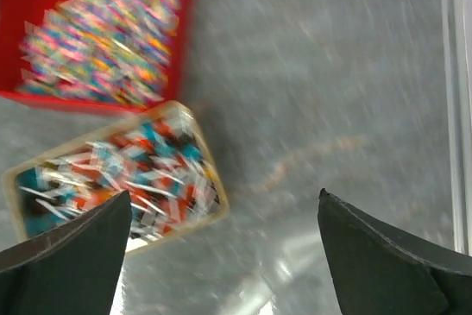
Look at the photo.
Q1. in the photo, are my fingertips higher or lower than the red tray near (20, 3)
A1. lower

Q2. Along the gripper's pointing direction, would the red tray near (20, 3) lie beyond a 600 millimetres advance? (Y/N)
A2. N

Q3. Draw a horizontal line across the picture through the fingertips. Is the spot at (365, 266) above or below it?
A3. below

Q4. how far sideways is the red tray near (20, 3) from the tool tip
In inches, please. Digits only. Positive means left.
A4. 8.7

